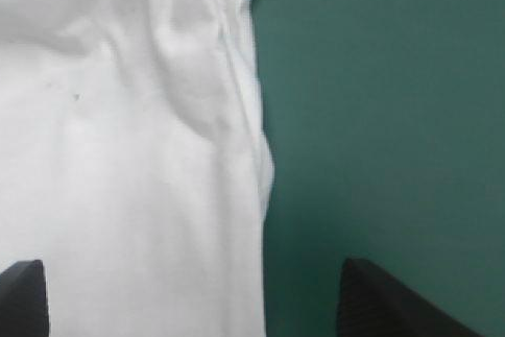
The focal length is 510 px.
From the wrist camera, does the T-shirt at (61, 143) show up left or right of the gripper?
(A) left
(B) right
A
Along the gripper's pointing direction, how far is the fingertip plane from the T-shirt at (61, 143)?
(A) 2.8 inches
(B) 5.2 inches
B
